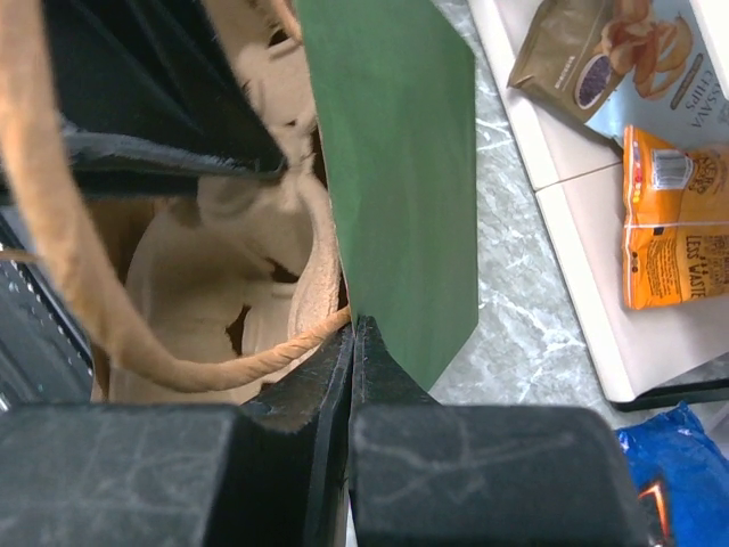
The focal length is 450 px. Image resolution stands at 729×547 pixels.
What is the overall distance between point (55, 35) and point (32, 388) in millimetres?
358

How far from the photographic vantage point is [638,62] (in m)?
0.432

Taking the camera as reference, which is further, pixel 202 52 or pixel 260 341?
pixel 260 341

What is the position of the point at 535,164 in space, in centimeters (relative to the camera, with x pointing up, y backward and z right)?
(10.8, -45.4, 16.5)

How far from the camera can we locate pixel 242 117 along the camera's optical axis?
0.142 m

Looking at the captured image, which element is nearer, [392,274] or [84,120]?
[84,120]

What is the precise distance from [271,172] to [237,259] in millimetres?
46

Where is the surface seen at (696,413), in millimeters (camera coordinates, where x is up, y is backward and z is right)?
(-157, -490, 358)

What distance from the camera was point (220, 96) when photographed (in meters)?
0.135

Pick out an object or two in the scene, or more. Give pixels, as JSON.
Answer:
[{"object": "bag", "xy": [399, 171]}]

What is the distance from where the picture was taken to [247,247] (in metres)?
0.175

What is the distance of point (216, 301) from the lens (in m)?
0.189

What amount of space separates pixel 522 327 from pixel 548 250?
0.087m

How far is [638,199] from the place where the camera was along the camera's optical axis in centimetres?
41.1

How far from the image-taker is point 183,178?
0.162 meters

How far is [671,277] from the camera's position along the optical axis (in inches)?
16.44

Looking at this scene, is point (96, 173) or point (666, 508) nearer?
point (96, 173)
